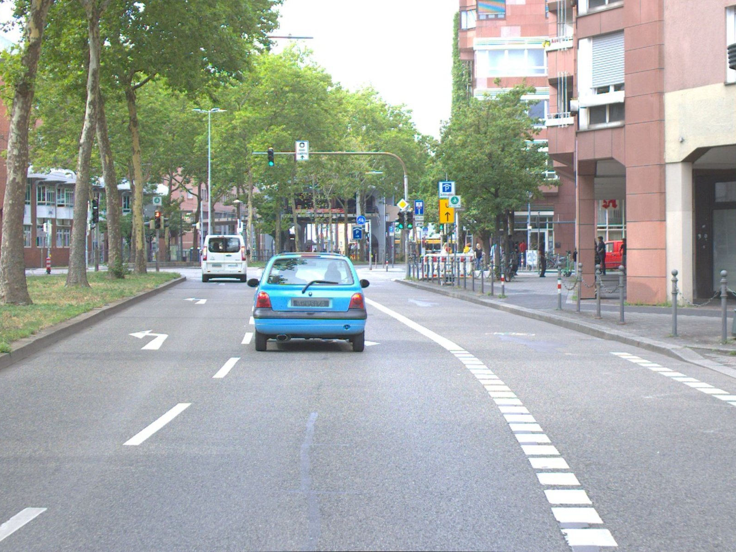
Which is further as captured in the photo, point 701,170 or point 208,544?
point 701,170

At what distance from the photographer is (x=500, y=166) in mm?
68892

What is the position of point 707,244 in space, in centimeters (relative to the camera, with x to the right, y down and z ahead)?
(852, -80, 3955)

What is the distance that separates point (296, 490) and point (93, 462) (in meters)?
1.75

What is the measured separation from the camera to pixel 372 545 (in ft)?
26.9

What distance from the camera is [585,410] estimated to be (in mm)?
14630

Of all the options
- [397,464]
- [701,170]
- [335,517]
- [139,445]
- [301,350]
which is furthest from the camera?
[701,170]

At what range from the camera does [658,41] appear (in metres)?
34.9

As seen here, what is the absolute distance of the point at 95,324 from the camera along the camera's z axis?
2720 cm

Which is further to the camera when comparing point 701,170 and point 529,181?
point 529,181

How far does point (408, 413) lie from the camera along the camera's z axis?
14.4 metres

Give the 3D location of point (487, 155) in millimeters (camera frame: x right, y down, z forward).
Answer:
(4553, -4566, 60205)

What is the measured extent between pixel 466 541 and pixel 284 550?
0.99 m

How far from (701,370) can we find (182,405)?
7.59 m

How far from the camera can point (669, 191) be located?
34598mm

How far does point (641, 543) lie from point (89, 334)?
18.2 m

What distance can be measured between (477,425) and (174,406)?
3.08m

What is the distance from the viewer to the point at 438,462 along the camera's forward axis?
11.1 m

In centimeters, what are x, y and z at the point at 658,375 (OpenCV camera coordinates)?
(347, 117, 1882)

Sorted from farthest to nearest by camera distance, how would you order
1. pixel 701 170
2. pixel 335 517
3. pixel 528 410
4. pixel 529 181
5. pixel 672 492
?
pixel 529 181, pixel 701 170, pixel 528 410, pixel 672 492, pixel 335 517

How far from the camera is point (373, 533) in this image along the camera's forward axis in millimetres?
8483

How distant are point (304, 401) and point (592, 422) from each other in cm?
294
